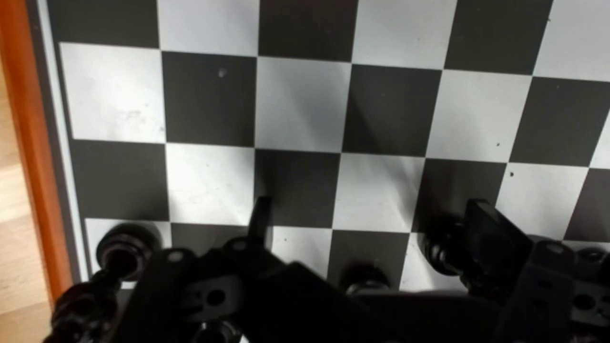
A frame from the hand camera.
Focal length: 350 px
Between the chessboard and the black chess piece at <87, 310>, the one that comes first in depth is the black chess piece.
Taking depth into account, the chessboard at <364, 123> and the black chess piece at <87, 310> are 13.3 cm apart.
